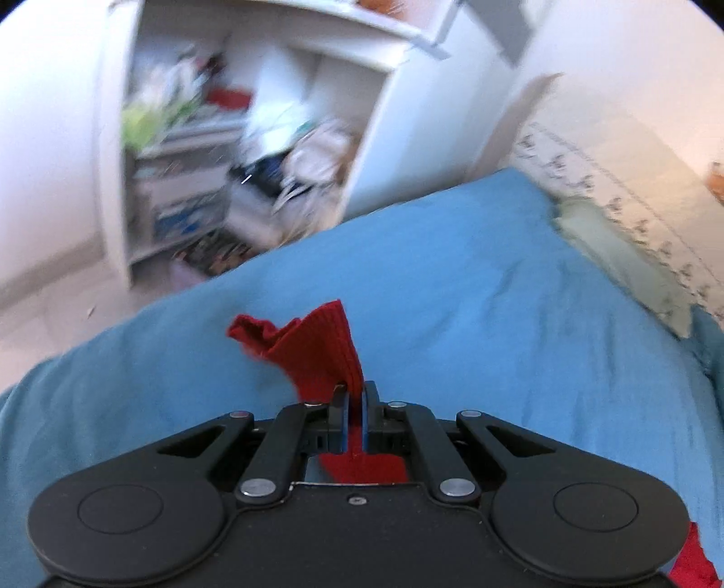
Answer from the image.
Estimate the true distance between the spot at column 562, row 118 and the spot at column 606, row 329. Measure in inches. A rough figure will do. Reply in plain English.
49 inches

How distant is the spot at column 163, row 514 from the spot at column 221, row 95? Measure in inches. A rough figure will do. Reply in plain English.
Roughly 43 inches.

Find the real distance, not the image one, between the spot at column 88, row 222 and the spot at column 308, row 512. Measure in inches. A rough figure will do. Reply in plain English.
48 inches

